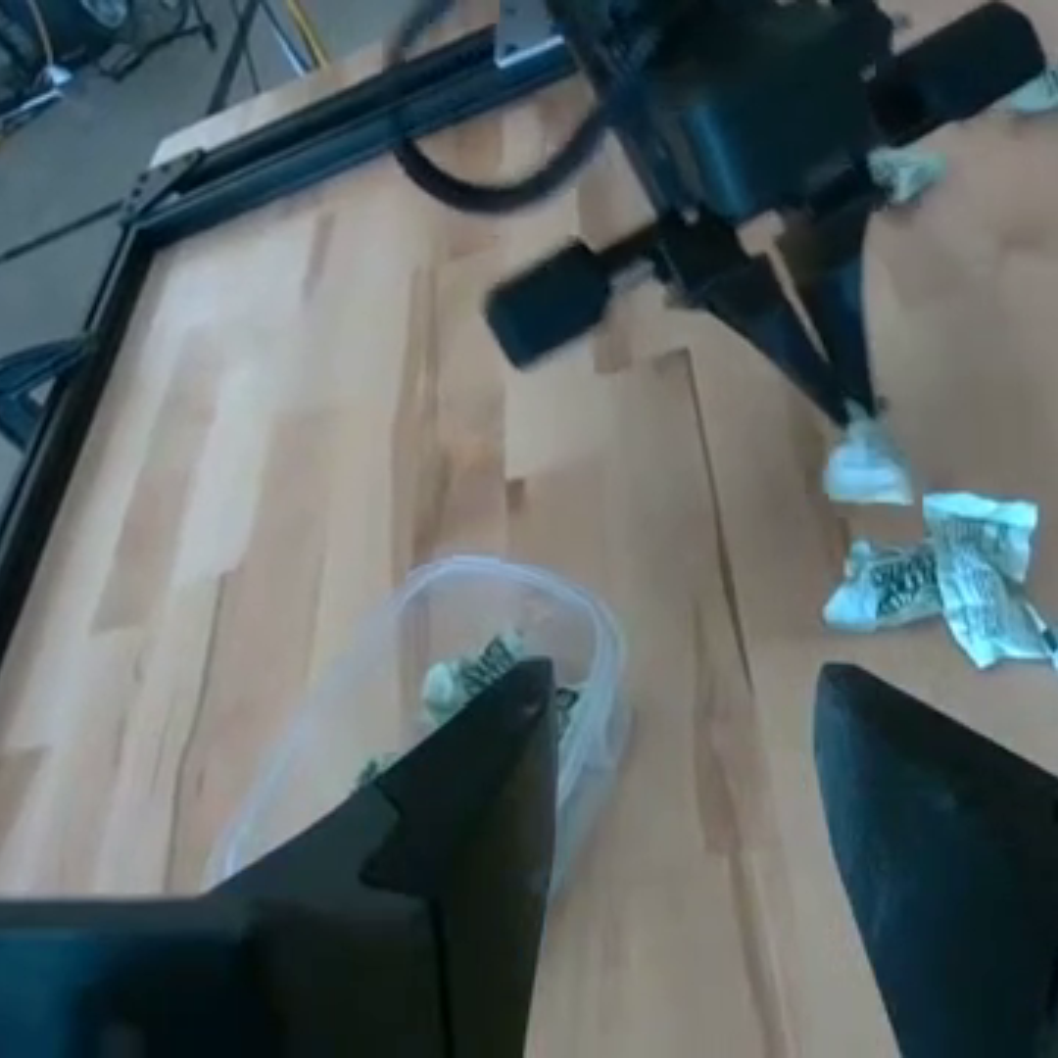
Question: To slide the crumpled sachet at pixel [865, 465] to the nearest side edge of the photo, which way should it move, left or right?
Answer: right

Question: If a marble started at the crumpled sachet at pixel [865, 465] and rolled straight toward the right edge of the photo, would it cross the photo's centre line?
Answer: no

